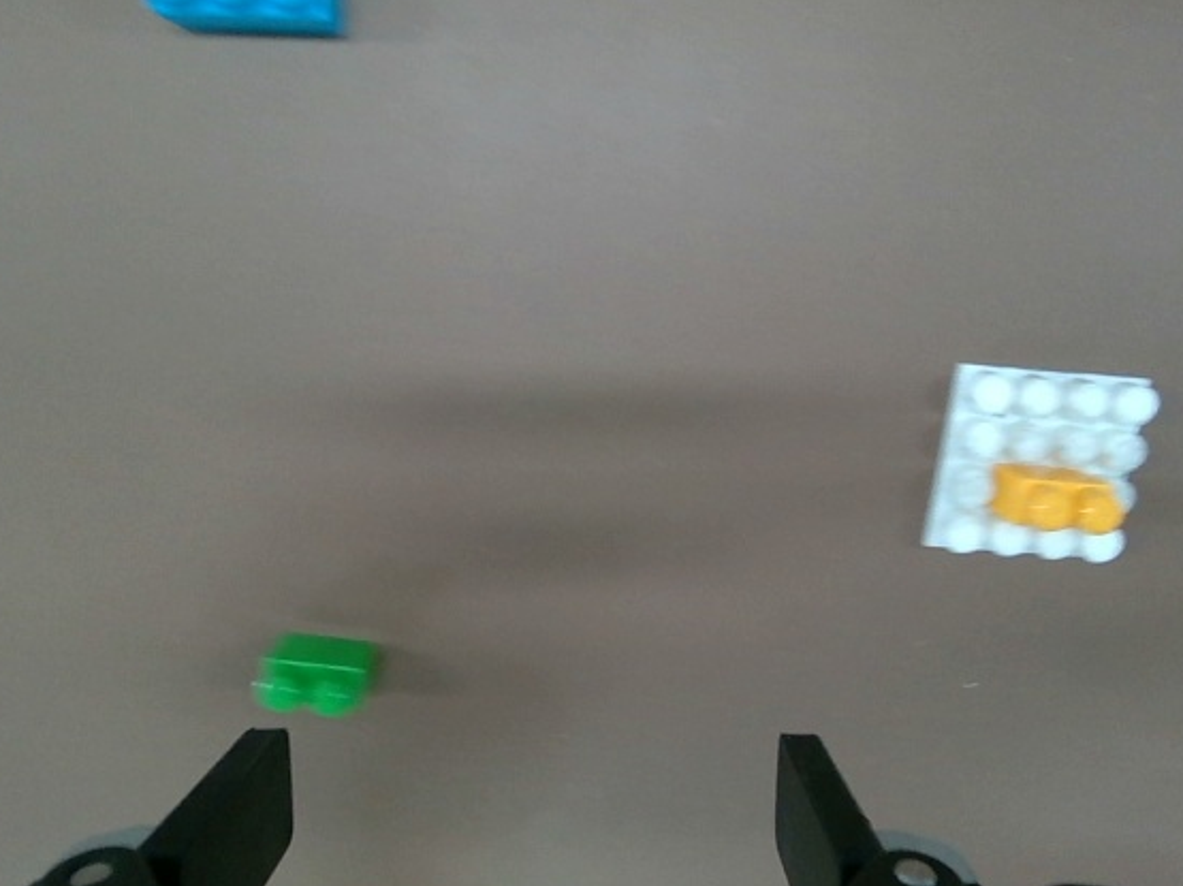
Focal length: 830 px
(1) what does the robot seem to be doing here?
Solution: it looks like it's picking up or stacking toy building bricks.
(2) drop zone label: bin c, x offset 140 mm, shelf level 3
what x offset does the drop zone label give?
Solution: 140 mm
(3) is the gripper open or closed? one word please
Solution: open
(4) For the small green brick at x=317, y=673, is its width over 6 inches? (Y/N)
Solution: N.
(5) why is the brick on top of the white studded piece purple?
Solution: it's not purple, it's a yellow-orange brick.
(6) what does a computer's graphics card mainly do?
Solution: it renders the images and video that get shown on the screen.
